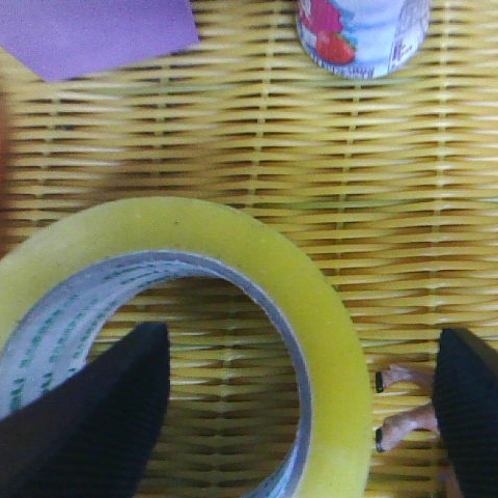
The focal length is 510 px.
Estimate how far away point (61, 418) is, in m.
0.073
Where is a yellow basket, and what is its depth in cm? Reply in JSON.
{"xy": [459, 189], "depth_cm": 18.3}
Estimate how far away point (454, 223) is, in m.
0.181
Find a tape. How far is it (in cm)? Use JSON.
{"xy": [46, 300], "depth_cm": 13.7}
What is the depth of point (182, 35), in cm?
18.0
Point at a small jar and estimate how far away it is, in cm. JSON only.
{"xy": [360, 38], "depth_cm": 16.2}
